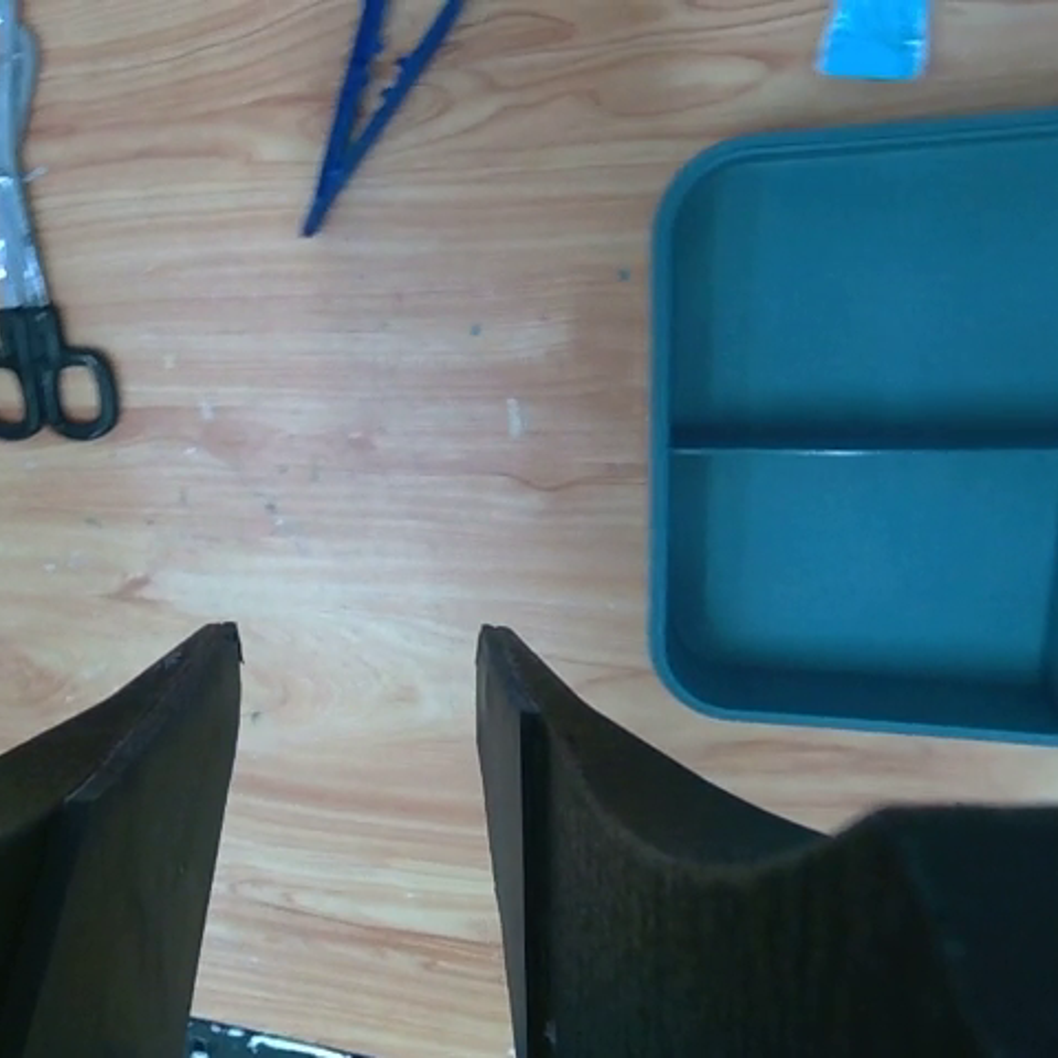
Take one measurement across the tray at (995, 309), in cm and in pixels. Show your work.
True size ≈ 15.6 cm
Opposite edges: (992, 117), (992, 735)
Size in pixels = 735 - 117 = 618 px
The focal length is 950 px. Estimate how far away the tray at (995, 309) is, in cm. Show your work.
Distance from the camera = focal length * true size / size in pixels = 950 * 15.6 / 618 = 24.0 cm
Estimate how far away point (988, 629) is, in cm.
26.6
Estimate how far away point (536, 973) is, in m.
0.086
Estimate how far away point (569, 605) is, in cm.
30.4
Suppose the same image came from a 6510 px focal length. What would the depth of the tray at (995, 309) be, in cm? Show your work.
Distance from the camera = focal length * true size / size in pixels = 6510 * 15.6 / 618 = 164.3 cm
